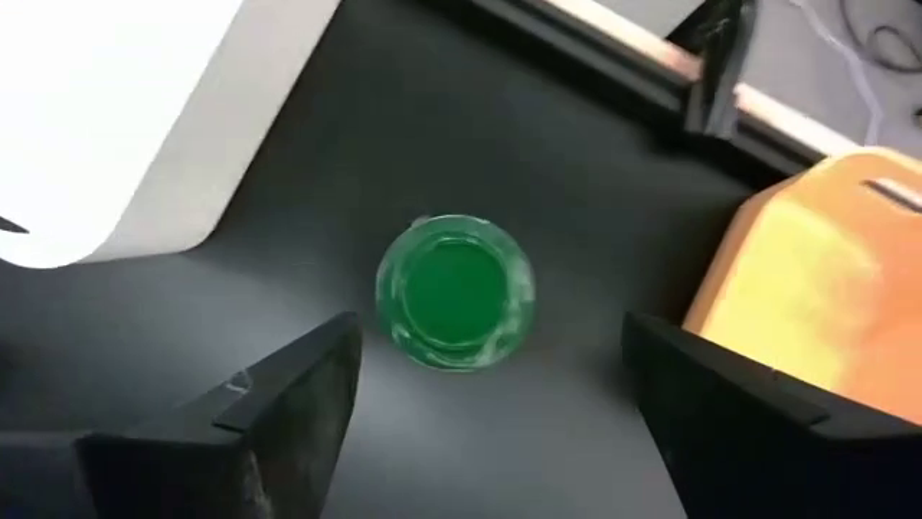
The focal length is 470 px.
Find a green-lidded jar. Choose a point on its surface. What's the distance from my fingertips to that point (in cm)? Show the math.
Where the fingertips would meet: pixel (505, 336), depth ≈ 10.9 cm
Green-lidded jar: pixel (455, 293), depth ≈ 13.3 cm
Forward = object depth - fingertip depth = 13.3 - 10.9 = 2.4 cm
Right of the fingertips ≈ -1.2 cm
Down from the fingertips ≈ -0.8 cm
Straight-line distance = √(forward² + right² + down²) = √(2.4² + (-1.2)² + (-0.8)²) = 2.8 cm
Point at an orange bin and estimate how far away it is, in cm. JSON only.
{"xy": [821, 281], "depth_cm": 24.4}
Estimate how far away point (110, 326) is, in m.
0.230
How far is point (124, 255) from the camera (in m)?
0.179
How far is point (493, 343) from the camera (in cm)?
13.3
